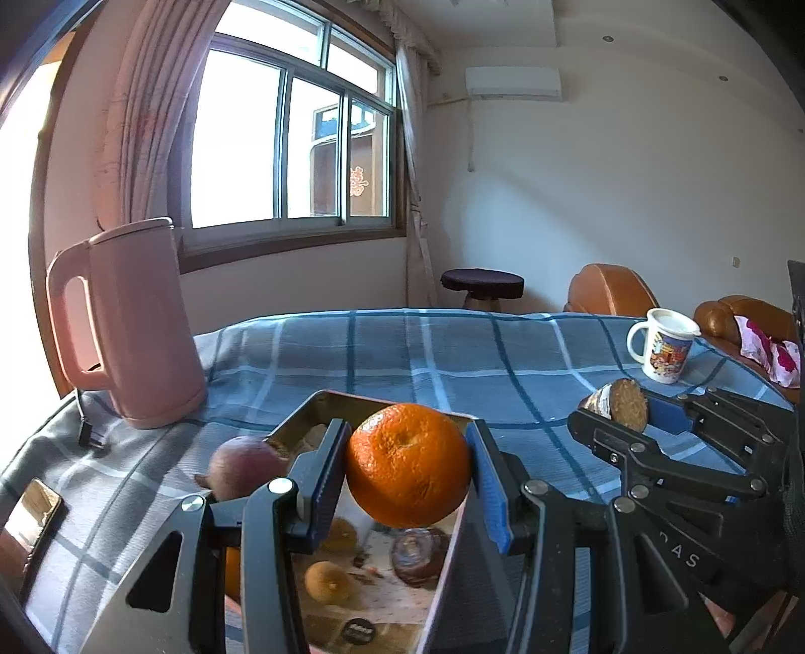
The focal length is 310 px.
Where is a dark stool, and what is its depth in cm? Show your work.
Location: (484, 287)
Endpoints: (442, 285), (522, 294)
Apparent size = √((522 − 442)² + (294 − 285)²) = 81 px
True size ≈ 57.6 cm
Distance from the camera = focal length × true size / apparent size = 310 × 57.6 / 81 = 220.4 cm
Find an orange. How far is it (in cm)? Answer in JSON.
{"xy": [409, 455], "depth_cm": 9.5}
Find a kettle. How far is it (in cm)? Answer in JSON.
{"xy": [152, 376], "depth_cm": 25.9}
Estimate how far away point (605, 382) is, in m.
0.372
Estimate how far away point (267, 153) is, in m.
1.175
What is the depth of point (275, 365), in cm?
38.1
